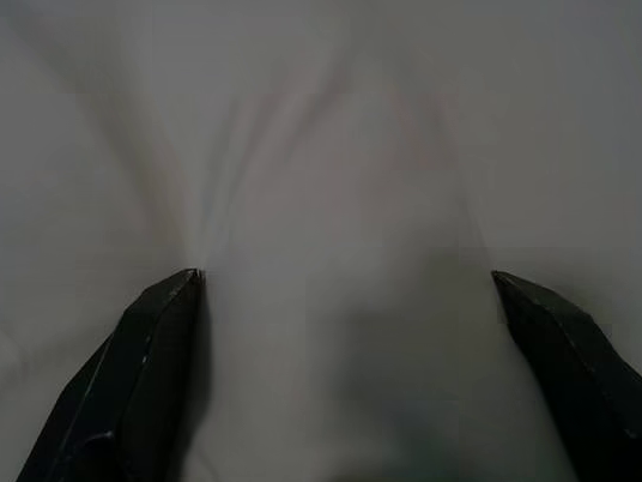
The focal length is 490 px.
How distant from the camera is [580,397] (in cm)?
8.1

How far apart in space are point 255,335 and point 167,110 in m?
0.056

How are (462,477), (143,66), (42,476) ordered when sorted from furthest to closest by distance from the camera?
1. (143,66)
2. (462,477)
3. (42,476)

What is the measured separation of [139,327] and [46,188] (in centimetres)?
4.7

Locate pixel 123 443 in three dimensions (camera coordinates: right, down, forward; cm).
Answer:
(-2.7, 2.8, 6.8)

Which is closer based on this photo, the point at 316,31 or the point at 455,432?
the point at 455,432

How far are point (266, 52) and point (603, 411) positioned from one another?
10.0 cm

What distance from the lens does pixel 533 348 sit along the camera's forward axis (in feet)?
0.311

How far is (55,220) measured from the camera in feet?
0.340

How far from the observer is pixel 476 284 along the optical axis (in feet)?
0.359

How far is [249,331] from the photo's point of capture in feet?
0.339

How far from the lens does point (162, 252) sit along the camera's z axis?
108 millimetres

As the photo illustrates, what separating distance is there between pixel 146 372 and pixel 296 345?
3.4 centimetres

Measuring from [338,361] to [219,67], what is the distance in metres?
0.075

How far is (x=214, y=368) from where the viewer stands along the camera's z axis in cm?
10.0

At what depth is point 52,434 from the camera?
0.068 meters

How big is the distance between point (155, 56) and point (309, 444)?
95 millimetres

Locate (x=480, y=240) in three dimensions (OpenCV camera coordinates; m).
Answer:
(0.037, 0.000, 0.115)

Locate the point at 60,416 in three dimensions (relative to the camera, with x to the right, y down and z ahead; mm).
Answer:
(-37, 25, 70)

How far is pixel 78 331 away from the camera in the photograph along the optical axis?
0.325ft

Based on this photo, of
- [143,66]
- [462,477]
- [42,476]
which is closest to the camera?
[42,476]

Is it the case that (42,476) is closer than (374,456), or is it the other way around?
(42,476)
